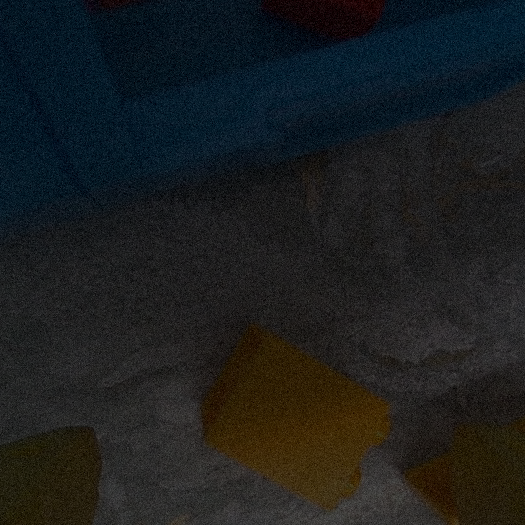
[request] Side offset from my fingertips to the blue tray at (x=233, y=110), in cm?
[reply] 0.8 centimetres left
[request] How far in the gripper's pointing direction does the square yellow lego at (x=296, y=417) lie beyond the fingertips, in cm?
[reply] Roughly 2.9 centimetres
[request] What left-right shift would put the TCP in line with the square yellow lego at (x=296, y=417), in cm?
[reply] 0.6 centimetres right
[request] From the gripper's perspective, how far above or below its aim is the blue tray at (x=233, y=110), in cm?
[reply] 5.6 centimetres up
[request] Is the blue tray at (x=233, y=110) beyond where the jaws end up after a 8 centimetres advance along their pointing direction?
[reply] No
